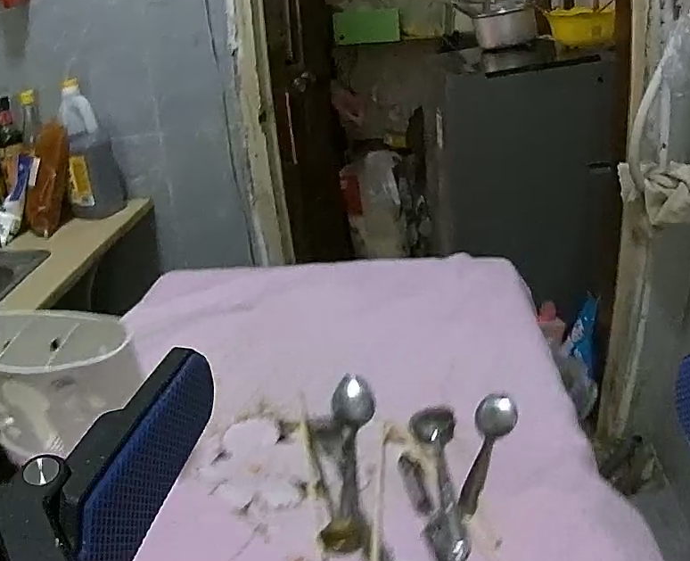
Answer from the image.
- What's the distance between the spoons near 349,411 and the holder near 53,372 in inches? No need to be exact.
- 10 in
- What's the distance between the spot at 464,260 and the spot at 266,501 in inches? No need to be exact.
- 16 in
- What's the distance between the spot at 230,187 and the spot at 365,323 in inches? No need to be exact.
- 20 in
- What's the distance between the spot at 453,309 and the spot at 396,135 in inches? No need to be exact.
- 63 in
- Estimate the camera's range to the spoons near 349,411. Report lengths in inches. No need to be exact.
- 18 in
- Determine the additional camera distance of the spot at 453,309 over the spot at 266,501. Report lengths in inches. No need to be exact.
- 8 in
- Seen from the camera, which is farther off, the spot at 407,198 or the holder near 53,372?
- the spot at 407,198
